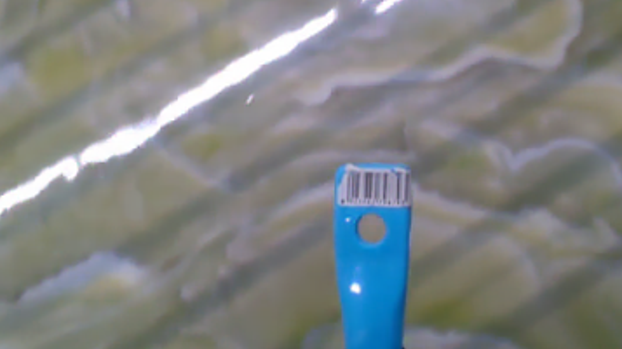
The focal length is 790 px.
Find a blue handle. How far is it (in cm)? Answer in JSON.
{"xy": [373, 184], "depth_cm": 16.2}
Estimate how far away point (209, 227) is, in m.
0.363
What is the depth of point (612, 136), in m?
0.357
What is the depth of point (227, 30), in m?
0.389
